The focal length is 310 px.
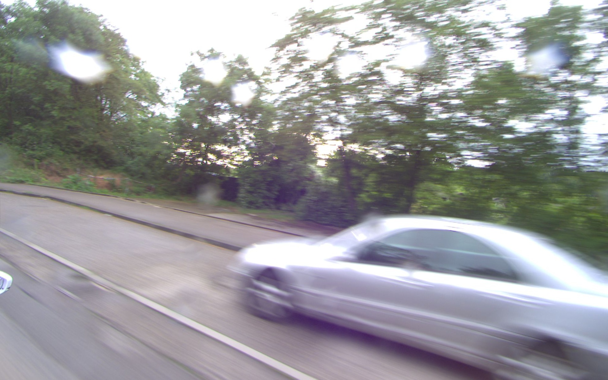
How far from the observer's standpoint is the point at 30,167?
18070mm

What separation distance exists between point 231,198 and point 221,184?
6.94 feet

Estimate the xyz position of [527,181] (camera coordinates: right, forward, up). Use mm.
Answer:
(8755, 12346, 649)

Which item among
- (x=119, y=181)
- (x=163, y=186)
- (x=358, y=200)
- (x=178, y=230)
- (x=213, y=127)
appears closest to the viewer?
(x=178, y=230)

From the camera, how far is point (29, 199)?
11844 mm

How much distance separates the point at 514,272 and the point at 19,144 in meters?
25.2

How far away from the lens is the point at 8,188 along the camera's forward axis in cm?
1362

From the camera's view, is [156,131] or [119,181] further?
[156,131]

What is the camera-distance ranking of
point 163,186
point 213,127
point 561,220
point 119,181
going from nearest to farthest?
point 561,220 → point 119,181 → point 163,186 → point 213,127

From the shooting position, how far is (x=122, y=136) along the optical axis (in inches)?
874

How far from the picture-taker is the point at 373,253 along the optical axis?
12.1ft

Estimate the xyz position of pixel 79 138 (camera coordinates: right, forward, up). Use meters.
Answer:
(-14.48, 20.06, 3.69)

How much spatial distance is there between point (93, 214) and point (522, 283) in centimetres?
1116

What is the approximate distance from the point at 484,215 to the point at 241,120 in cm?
1586

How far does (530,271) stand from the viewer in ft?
9.07

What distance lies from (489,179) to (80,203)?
16.3 metres

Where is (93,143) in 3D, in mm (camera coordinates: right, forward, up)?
(-13943, 20599, 3479)

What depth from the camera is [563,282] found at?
2.56 metres

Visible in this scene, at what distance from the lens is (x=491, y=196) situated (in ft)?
49.6

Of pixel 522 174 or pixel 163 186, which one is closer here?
pixel 522 174

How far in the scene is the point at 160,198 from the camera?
20.7 m

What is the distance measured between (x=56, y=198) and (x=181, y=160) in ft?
33.1

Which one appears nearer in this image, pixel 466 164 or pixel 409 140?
pixel 409 140
